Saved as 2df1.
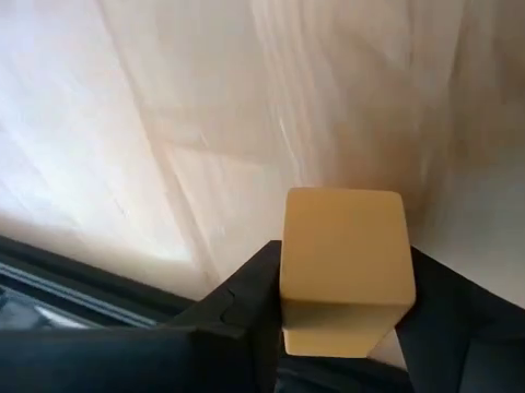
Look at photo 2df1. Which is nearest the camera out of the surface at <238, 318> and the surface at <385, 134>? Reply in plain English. The surface at <238, 318> is nearer.
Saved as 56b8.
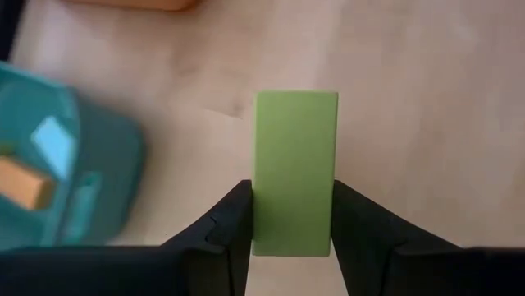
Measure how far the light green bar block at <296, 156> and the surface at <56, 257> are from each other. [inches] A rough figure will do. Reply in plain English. The distance is about 3 inches.
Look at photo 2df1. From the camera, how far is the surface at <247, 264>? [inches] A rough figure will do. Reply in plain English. Approximately 3 inches.
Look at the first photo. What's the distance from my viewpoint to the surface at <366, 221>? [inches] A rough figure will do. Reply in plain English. Estimated at 3 inches.
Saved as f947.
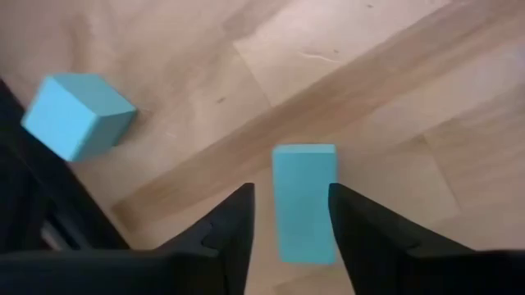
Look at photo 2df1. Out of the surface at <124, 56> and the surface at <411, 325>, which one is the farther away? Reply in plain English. The more distant is the surface at <124, 56>.
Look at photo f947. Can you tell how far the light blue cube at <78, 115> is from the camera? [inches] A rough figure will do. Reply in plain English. 5 inches or so.
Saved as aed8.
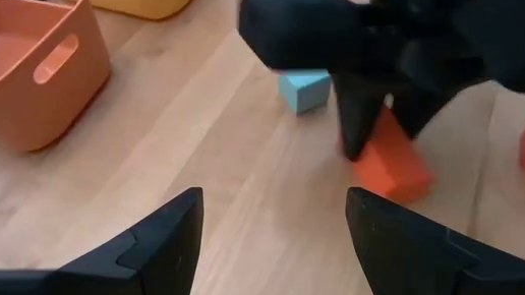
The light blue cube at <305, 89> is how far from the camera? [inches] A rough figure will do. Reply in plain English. The light blue cube at <305, 89> sits about 10 inches away.
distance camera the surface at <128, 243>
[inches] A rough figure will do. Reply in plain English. 3 inches, roughly.
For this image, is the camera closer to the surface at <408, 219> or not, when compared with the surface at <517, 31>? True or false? True.
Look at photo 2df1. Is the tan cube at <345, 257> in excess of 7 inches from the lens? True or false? False.
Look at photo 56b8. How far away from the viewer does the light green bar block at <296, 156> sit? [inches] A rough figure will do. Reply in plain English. It's 4 inches away.
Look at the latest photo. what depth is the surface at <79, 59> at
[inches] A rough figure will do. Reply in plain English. 10 inches.
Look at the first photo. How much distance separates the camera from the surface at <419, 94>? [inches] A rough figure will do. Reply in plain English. About 3 inches.
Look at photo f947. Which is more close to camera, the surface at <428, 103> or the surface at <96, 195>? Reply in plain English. The surface at <428, 103> sits closer.
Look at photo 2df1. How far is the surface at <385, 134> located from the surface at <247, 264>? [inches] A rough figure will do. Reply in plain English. Somewhere around 2 inches.
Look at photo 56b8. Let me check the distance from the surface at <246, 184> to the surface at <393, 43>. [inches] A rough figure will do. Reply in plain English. Somewhere around 6 inches.
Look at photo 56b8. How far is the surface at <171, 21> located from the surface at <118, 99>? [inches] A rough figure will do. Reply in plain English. Estimated: 3 inches.
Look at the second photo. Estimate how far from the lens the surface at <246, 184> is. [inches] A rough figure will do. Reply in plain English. I'd estimate 4 inches.
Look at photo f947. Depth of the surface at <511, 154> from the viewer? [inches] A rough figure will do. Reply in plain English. It's about 5 inches away.
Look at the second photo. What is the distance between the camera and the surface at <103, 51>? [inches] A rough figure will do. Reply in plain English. Depth: 9 inches.
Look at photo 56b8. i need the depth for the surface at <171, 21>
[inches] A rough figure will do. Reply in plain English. Looks like 9 inches.
